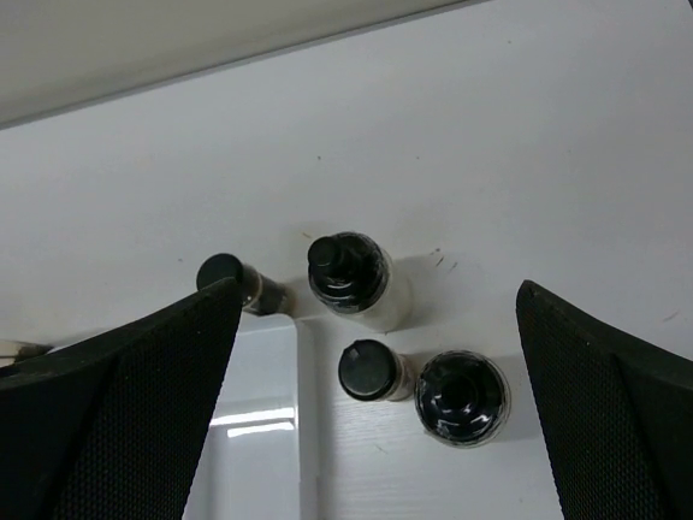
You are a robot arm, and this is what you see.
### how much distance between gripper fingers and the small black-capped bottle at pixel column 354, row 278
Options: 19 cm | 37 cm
19 cm

